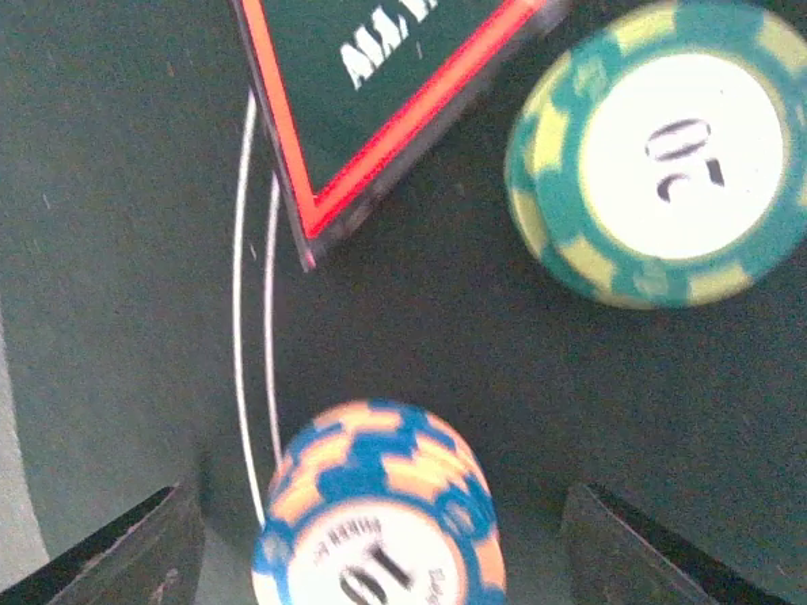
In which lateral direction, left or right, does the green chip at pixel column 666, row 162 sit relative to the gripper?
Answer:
right
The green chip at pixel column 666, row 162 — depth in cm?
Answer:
7.0
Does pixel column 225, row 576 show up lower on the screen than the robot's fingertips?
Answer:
yes
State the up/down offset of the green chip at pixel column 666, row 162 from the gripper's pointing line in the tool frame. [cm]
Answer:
6.1 up
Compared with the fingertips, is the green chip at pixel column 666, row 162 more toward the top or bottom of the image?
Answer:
top
